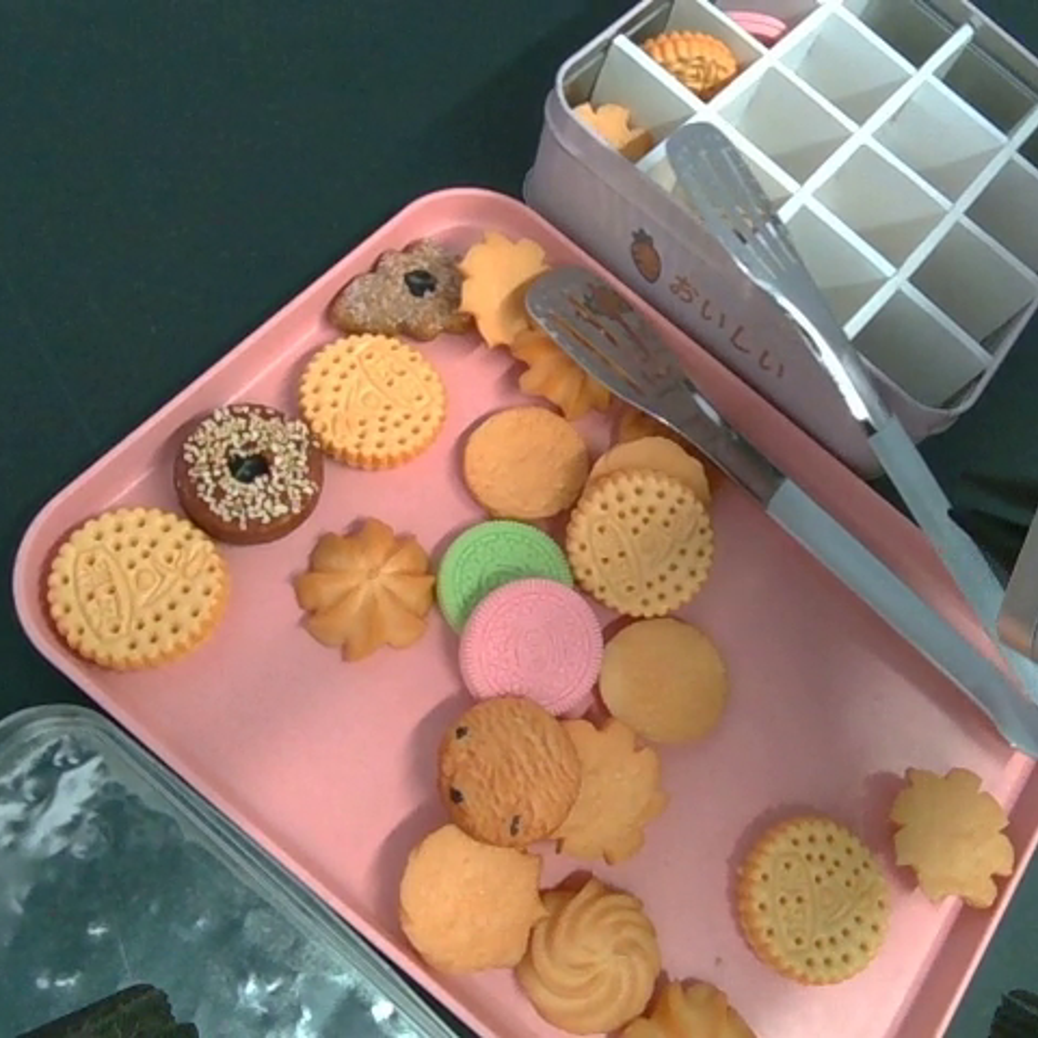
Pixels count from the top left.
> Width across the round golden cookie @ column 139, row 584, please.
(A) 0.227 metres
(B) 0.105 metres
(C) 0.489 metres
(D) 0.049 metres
(D) 0.049 metres
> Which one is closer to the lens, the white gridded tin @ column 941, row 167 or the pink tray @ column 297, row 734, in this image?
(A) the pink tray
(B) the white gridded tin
(A) the pink tray
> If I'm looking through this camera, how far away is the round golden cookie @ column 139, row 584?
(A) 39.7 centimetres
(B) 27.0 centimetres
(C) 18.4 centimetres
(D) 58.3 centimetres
(B) 27.0 centimetres
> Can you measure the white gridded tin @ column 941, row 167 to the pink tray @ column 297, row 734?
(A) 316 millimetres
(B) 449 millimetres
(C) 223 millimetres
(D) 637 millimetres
(A) 316 millimetres
